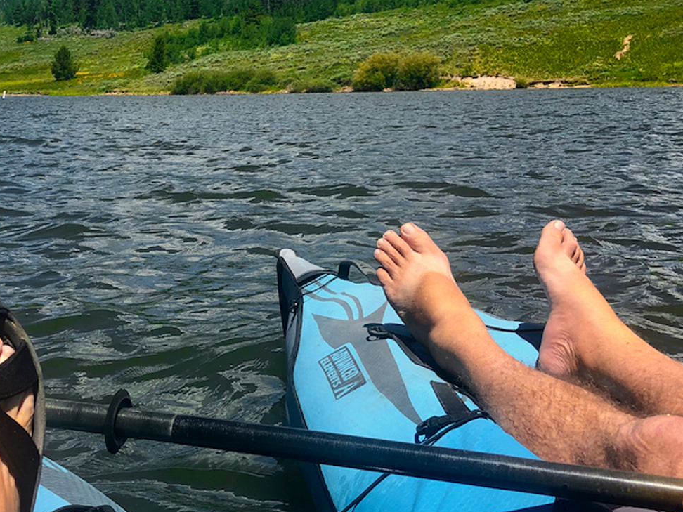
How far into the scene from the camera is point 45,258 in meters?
6.91

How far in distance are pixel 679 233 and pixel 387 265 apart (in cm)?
568

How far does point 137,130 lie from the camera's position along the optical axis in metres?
23.0

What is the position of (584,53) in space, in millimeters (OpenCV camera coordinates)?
(20304, -17299, 66155)

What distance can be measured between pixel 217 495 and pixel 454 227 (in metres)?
5.96

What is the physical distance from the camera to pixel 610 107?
31137 mm

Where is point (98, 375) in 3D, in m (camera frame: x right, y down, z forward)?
(-1.58, 0.78, 4.47)

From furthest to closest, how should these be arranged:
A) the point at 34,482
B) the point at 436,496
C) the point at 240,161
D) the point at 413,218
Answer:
1. the point at 240,161
2. the point at 413,218
3. the point at 436,496
4. the point at 34,482

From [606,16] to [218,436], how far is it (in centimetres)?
8475

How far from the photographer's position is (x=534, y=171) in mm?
13519

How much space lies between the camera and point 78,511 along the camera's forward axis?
222cm

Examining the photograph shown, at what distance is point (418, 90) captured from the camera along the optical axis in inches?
2238

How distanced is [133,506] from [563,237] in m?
2.49

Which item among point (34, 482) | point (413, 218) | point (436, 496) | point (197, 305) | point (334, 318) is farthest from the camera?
point (413, 218)

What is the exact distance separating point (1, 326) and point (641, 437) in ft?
6.10

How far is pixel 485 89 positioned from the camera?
184ft

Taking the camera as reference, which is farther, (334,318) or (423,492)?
(334,318)

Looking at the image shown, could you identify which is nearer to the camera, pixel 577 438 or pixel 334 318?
pixel 577 438

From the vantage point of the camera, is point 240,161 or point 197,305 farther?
point 240,161

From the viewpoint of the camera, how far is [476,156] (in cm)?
1569

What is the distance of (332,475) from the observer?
9.41ft

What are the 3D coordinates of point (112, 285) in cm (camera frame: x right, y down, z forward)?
(-204, 26, 615)

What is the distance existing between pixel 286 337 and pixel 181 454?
3.16ft
